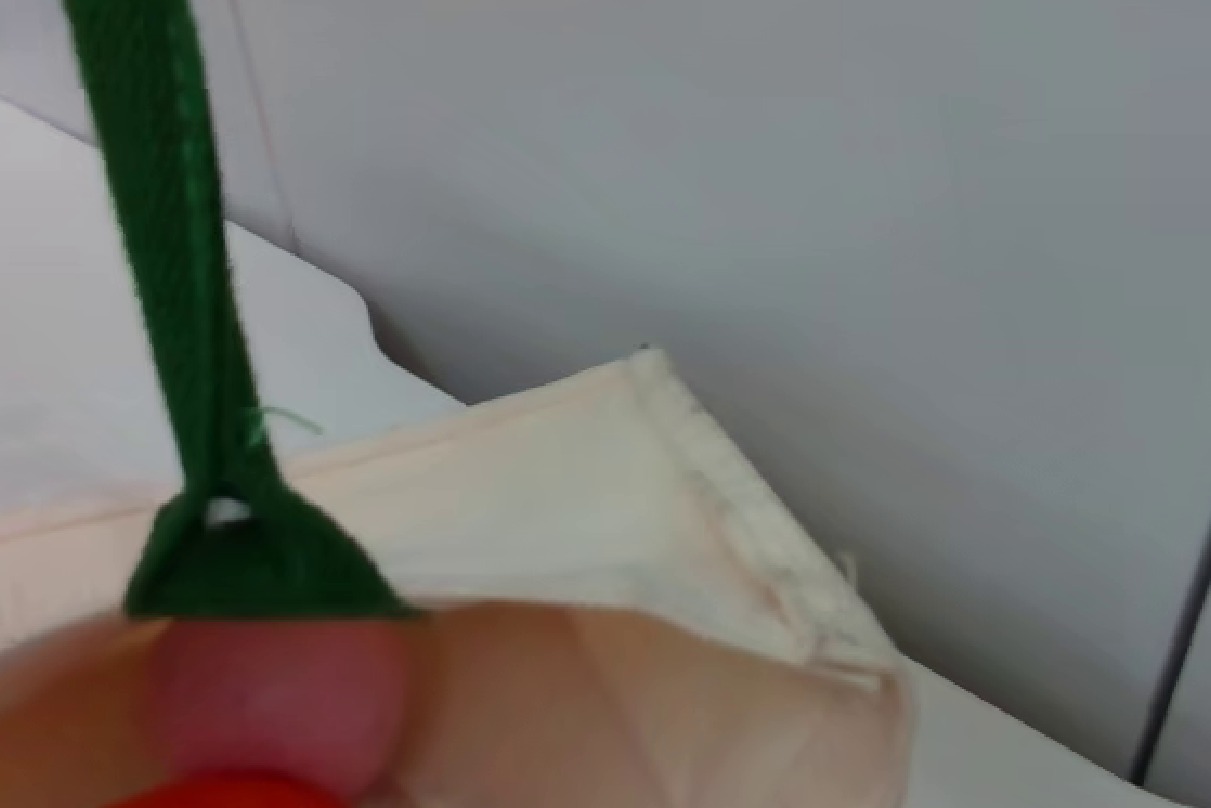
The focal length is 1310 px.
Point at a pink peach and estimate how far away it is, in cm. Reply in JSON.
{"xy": [282, 700], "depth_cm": 33.9}
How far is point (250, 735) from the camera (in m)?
0.335
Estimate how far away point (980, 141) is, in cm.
30.1
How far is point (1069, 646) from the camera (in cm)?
35.9
